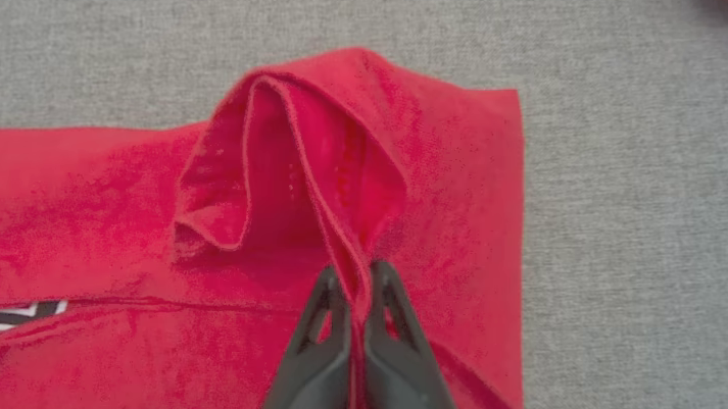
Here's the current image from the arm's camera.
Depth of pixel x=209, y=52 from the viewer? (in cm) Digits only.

18.1

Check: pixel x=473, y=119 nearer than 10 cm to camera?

No

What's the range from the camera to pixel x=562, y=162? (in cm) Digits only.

17.7

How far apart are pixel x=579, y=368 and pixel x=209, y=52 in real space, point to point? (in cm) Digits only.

16.5

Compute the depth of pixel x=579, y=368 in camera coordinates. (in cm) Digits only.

16.2

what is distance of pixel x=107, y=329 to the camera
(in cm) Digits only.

15.5

